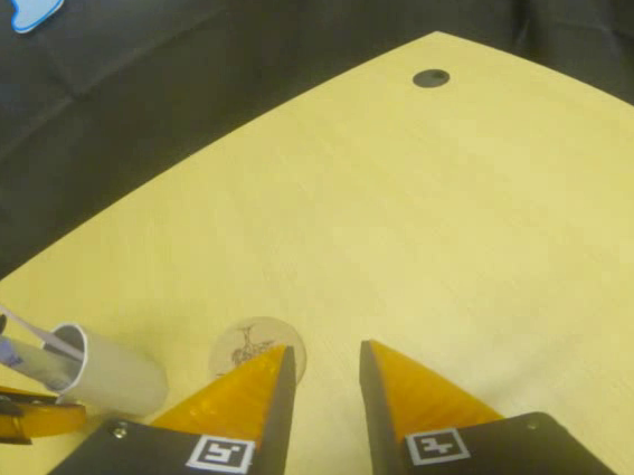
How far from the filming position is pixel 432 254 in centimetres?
30.9

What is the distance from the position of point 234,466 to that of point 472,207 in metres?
0.321

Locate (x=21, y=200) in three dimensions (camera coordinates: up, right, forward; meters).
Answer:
(0.067, -0.538, 0.508)

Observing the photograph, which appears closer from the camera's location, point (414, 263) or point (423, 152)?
point (414, 263)

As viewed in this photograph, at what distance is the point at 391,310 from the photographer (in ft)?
0.942

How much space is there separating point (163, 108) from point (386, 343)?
507 millimetres

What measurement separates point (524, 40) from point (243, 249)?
2.437ft

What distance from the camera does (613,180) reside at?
0.281 meters

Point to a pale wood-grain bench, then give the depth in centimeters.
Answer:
(494, 226), 30.5 centimeters

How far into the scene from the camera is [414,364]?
0.405 feet

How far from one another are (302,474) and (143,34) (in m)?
0.623

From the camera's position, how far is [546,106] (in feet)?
1.245

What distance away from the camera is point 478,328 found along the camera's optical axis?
0.830 ft

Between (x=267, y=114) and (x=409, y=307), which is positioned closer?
(x=409, y=307)

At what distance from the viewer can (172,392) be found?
286 mm

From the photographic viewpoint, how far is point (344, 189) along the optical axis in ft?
1.304

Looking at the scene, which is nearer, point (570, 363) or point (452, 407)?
point (452, 407)

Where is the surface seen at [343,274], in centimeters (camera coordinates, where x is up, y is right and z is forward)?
(-3.7, 2.4, 32.5)
